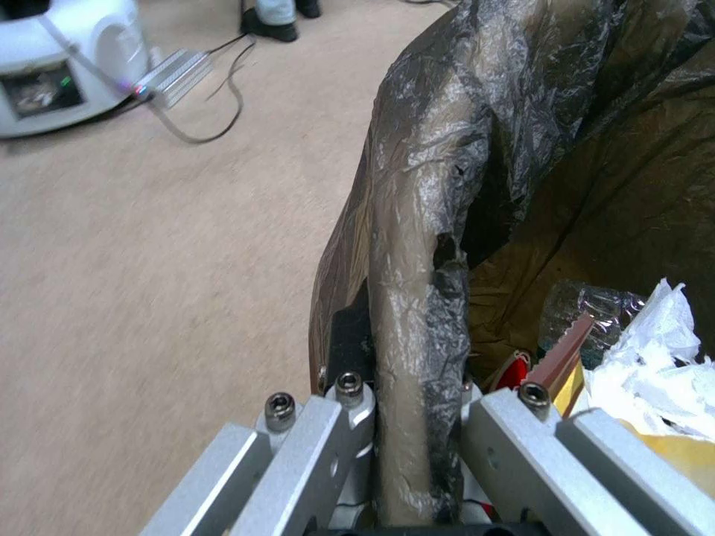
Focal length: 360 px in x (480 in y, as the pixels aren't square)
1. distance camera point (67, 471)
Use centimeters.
51.3
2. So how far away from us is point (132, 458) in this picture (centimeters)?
52.5
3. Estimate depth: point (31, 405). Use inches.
22.3
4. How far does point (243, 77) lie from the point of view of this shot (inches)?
46.6
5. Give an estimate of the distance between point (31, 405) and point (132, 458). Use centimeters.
19.4
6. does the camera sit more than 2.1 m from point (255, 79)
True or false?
false
